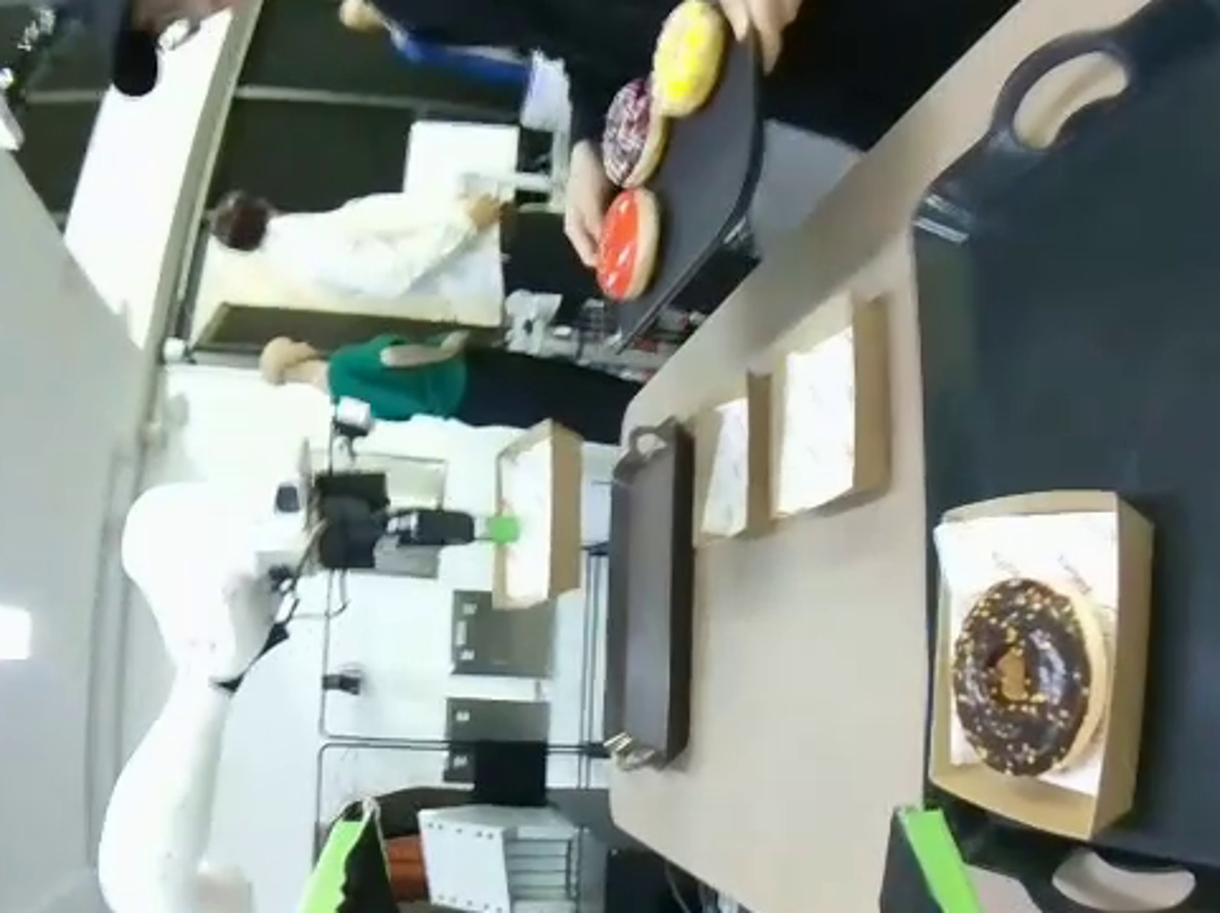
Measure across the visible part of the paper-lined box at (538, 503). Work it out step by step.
Actual size ~ 14.9 cm
Endpoints: (536, 603), (540, 425)
Apparent size = sqrt((540 - 536)**2 + (603 - 425)**2) = 178 px
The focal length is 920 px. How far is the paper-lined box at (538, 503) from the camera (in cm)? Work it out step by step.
Distance = focal length * actual size / apparent size = 920 * 14.9 / 178 = 77.0 cm
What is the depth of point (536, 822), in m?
2.169
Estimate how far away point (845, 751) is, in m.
0.628
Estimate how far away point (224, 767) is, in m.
4.009
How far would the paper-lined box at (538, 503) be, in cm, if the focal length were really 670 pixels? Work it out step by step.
Distance = focal length * actual size / apparent size = 670 * 14.9 / 178 = 56.1 cm
